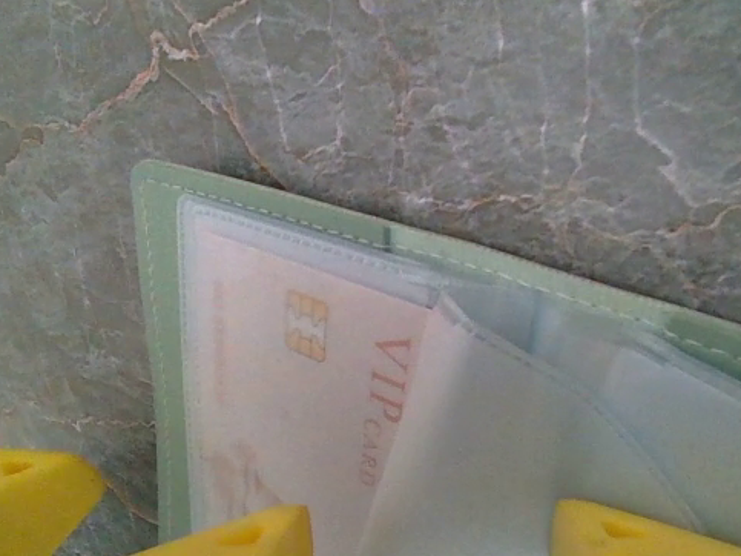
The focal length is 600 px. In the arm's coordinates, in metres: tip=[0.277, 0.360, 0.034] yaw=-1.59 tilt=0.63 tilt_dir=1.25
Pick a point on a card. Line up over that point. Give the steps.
Card: at (283, 400)
Where the gripper would land: (445, 512)
Error right in the picture ≈ -0.034 m
Error up in the picture ≈ 0.011 m
Picture right, in the arm's axes = (cos(yaw), sin(yaw)) = (cos(-1.59), sin(-1.59)) = (-0.019, -1.000)
Picture up, in the arm's axes = (-sin(yaw), cos(yaw)) = (1.000, -0.019)
Move = error right × picture right + error up × picture up = -0.034 × (-0.019, -1.000) + 0.011 × (1.000, -0.019) = (0.012, 0.034) m
Target = tip + move = (0.277, 0.360) + (0.012, 0.034) = (0.289, 0.394) m
Distance to move = √(0.012² + 0.034²) = 0.036 m
Lined up already (within 0.02 m)? 0.036 ≥ 0.02, so no
